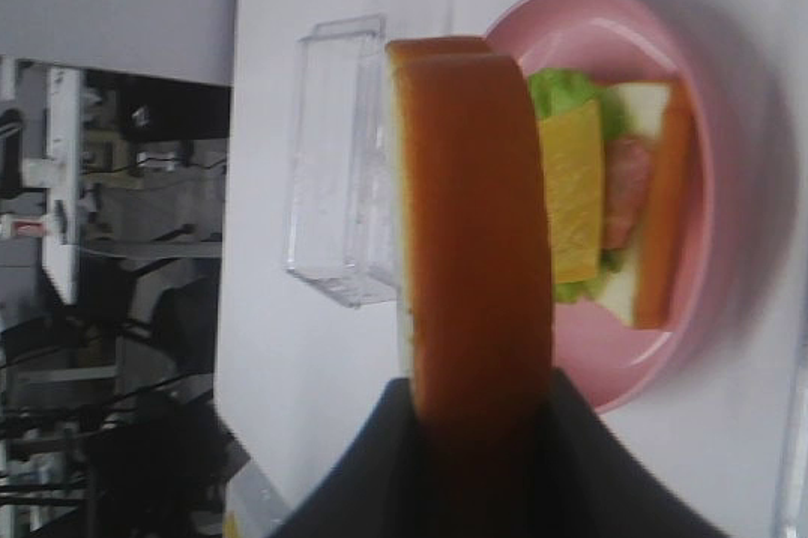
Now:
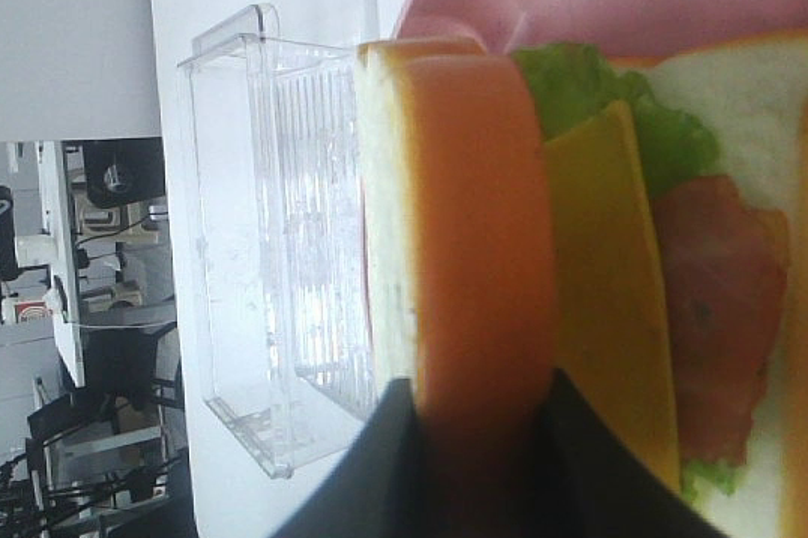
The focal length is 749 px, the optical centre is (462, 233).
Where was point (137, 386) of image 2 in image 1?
[112, 320]
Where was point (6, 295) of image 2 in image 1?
[4, 212]
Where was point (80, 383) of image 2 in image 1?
[71, 301]
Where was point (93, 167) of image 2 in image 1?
[125, 104]
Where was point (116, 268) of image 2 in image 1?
[91, 208]
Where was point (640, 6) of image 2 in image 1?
[609, 57]
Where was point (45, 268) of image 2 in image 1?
[44, 192]
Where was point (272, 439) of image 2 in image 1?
[342, 291]
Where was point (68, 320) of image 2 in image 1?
[67, 242]
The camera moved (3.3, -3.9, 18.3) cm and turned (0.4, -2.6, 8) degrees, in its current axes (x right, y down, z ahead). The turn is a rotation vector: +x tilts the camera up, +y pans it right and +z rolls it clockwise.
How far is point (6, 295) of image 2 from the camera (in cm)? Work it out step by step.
Same point in image 1: (4, 212)
Lens distortion: small
With the camera's turn undone = (4, 212) rotated by (-0.4, 2.6, -8) degrees = (51, 278)
Parallax in x = 51 - 6 = 45 px
Pixels from centre = 51 - 462 = -411 px
Depth = (focal length × move right - pixels from centre × move ahead) / parallax = (749 × 3.3 - (-411) × 18.3) / 45 = (2471.7 - (-7521.3)) / 45 = 9993 / 45 = 222.1 cm
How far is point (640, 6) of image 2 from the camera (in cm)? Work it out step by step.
Same point in image 1: (609, 57)
Lens distortion: small
With the camera's turn undone = (609, 57) rotated by (-0.4, 2.6, -8) degrees = (618, 40)
Parallax in y = 40 - 6 = 34 px
Pixels from centre = 40 - 233 = -193 px
Depth = (focal length × move down - pixels from centre × move ahead) / parallax = (749 × (-3.9) - (-193) × 18.3) / 34 = (-2921.1 - (-3531.9)) / 34 = 610.8 / 34 = 18.0 cm
